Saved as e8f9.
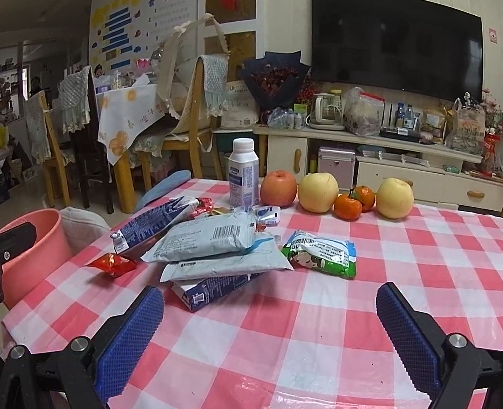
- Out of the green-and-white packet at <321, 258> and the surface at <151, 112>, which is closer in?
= green-and-white packet at <321, 258>
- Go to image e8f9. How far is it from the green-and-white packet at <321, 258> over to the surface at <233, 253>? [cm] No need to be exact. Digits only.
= 12
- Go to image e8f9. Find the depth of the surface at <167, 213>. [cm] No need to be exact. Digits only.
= 35
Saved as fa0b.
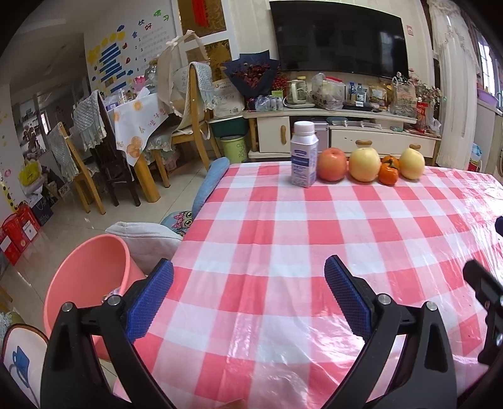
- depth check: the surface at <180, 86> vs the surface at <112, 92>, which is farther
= surface at <112, 92>
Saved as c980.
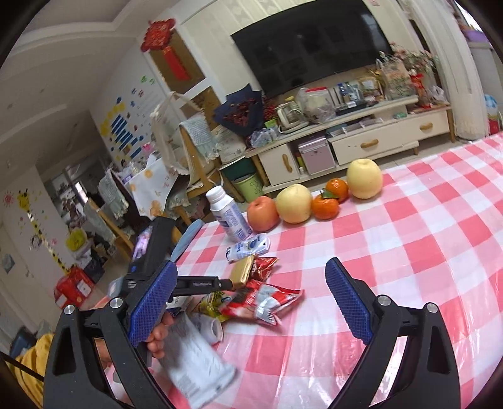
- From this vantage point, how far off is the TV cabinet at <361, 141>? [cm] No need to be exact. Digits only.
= 115
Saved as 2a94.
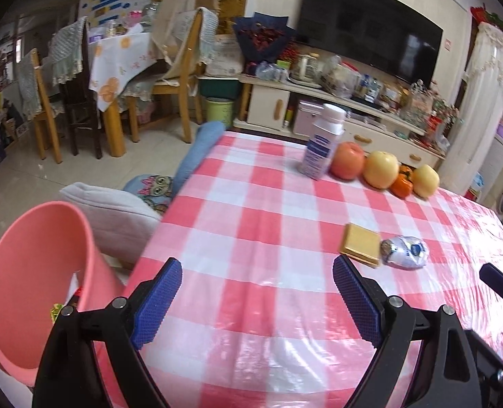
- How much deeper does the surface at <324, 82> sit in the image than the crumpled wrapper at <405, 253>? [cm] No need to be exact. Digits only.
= 95
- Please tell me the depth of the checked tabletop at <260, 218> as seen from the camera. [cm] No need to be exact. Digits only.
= 28
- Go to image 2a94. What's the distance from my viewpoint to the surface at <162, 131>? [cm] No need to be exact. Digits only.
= 143
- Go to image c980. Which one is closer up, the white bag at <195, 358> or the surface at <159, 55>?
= white bag at <195, 358>
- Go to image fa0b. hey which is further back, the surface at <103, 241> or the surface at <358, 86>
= surface at <358, 86>
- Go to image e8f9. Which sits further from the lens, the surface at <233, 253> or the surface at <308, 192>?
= surface at <308, 192>
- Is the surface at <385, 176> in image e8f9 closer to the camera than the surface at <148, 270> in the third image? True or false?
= false
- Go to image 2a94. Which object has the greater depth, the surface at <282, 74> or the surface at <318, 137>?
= surface at <282, 74>
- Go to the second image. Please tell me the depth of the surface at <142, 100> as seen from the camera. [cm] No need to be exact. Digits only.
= 102
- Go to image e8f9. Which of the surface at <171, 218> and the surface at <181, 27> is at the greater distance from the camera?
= surface at <181, 27>
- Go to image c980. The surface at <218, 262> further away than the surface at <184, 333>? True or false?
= true
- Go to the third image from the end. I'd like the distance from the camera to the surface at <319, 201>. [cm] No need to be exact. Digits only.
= 35
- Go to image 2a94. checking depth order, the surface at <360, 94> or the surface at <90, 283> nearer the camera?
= surface at <90, 283>
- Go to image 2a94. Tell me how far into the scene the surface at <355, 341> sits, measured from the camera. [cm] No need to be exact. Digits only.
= 16
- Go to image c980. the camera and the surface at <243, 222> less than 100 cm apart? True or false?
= true
